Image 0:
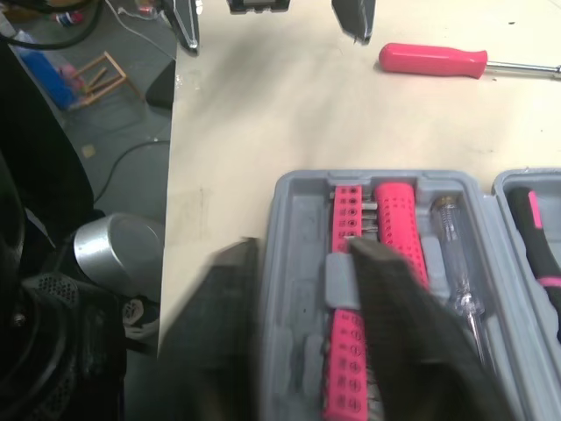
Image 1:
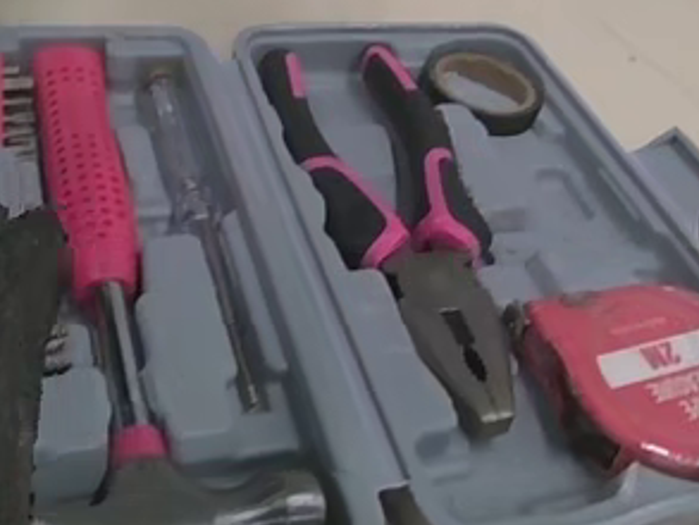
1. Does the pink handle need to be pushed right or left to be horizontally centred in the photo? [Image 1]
right
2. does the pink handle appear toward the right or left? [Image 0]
right
